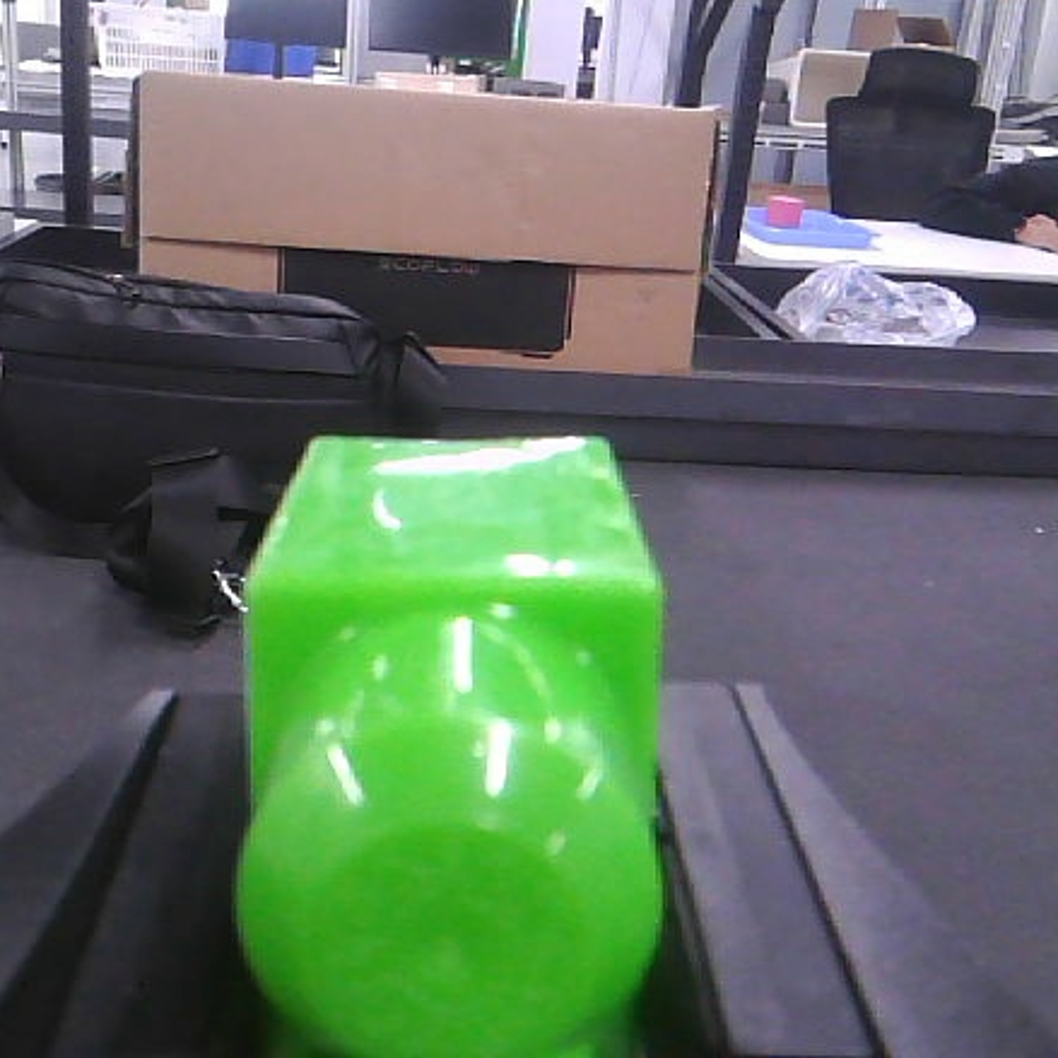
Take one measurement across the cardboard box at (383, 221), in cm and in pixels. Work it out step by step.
True span ≈ 44.8 cm
Endpoints: (141, 204), (704, 245)
Span in the image = √((704 - 141)² + (245 - 204)²) = 564 px
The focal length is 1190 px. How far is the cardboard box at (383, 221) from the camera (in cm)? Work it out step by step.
Depth = focal length × true span / span in the image = 1190 × 44.8 / 564 = 94.5 cm
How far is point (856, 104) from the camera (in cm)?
300.5
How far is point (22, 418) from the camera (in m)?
0.785
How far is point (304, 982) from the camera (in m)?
0.077
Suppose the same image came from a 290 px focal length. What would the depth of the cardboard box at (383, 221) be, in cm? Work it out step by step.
Depth = focal length × true span / span in the image = 290 × 44.8 / 564 = 23.0 cm
